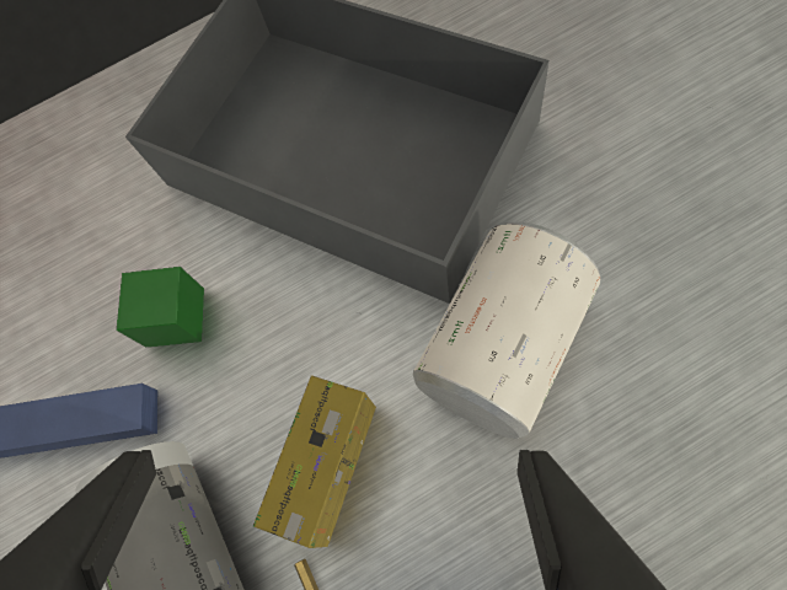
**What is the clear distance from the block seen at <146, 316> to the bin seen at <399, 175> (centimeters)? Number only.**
6.1

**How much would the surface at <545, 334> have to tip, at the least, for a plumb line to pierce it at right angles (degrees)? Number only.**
38

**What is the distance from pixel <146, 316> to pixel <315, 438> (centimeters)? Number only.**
14.1

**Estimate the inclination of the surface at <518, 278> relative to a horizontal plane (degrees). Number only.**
6

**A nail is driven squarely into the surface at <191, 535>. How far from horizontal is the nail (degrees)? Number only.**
37

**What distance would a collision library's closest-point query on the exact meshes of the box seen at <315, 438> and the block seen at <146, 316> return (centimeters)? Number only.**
9.8

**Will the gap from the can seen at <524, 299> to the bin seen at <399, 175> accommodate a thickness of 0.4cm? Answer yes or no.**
Yes.

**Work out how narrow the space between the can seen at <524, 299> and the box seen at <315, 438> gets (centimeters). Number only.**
2.9

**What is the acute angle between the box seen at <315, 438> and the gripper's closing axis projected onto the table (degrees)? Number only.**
71

